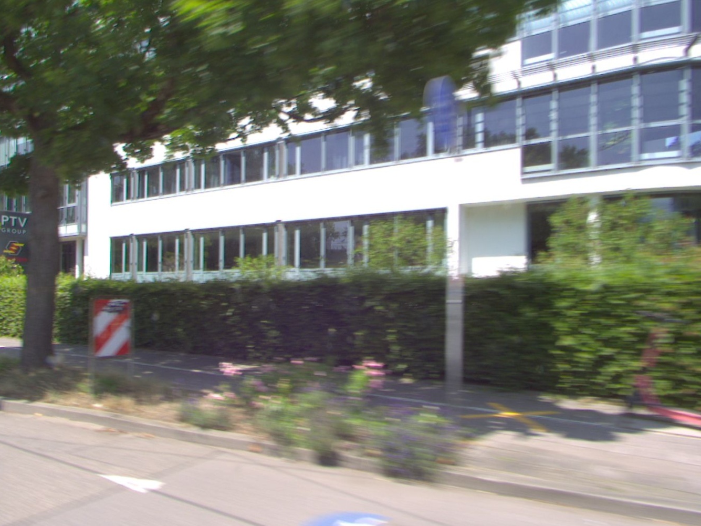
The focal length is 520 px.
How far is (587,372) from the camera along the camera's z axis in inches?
279

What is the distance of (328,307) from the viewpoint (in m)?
9.10

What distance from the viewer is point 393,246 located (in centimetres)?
1506

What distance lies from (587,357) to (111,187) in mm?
24580

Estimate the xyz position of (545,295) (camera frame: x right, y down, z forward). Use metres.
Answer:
(2.69, 0.43, 7.35)

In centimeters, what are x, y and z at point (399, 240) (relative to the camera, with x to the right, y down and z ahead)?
(133, -57, 1420)

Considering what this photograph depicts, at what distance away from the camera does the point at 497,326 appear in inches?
303

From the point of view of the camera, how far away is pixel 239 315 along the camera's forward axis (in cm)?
1029

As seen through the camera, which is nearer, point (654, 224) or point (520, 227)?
point (654, 224)

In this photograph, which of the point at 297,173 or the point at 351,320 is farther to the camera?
the point at 297,173

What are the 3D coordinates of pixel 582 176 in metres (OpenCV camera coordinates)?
(6.34, -2.28, 14.80)

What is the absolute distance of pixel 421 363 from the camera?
8320 millimetres

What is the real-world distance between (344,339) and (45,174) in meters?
5.63

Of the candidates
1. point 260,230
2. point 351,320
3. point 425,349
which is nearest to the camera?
point 425,349

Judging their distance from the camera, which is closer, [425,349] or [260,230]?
[425,349]

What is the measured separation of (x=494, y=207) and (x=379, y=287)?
909 cm

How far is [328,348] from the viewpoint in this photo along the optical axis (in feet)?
30.4

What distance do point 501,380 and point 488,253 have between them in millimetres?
9498

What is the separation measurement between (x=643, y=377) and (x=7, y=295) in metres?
16.6

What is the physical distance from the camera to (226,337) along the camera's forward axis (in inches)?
413

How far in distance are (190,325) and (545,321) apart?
7.18 metres

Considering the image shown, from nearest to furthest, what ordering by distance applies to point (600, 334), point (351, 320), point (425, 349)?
point (600, 334) → point (425, 349) → point (351, 320)

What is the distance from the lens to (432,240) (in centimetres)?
1457
